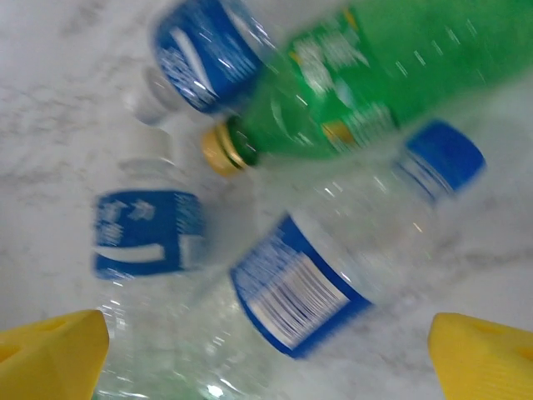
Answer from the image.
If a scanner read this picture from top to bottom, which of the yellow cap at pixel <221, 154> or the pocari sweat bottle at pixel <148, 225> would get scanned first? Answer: the yellow cap
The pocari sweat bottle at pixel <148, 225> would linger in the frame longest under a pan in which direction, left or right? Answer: left
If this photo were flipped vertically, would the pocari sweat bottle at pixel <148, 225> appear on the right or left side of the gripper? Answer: left
